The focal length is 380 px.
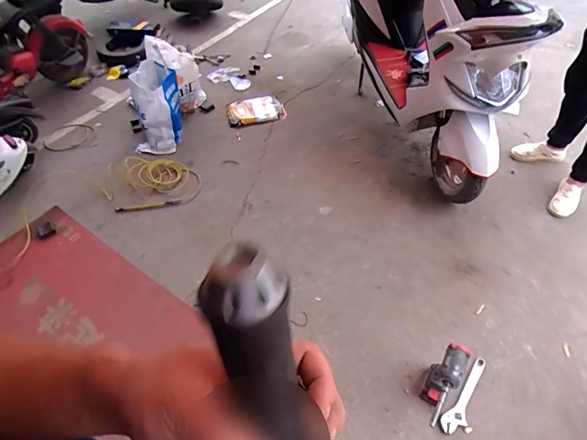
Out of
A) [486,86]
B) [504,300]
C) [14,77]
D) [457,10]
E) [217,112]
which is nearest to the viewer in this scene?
[457,10]

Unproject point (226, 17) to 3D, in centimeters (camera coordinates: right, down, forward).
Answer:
(-32.2, -98.0, 185.1)

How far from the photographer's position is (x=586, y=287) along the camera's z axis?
1.356 m

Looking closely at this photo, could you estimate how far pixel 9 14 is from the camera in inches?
57.39

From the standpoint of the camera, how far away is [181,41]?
1.804 meters

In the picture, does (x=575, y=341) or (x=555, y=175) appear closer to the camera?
(x=575, y=341)

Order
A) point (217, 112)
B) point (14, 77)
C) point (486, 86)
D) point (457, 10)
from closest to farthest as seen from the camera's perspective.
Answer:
point (457, 10)
point (486, 86)
point (14, 77)
point (217, 112)

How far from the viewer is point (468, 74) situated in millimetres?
1140

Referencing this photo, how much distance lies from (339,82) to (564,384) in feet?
5.176

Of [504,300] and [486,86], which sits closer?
[486,86]

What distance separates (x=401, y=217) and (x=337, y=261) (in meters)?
0.329

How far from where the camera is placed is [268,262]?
1.519m

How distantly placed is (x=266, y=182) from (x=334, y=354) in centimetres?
76.6

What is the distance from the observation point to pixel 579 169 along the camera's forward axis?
4.846ft

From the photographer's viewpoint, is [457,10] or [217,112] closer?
[457,10]

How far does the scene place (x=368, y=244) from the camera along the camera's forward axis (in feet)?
5.090

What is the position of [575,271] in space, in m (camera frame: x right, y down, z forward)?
(1.017, 0.185, 1.380)

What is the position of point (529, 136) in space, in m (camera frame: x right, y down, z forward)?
(1.057, -0.377, 1.718)

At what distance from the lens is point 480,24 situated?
1032 mm

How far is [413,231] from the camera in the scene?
5.052 ft

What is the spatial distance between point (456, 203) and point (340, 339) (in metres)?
0.710

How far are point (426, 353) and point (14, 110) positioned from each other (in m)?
1.736

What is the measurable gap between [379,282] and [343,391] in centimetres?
41.6
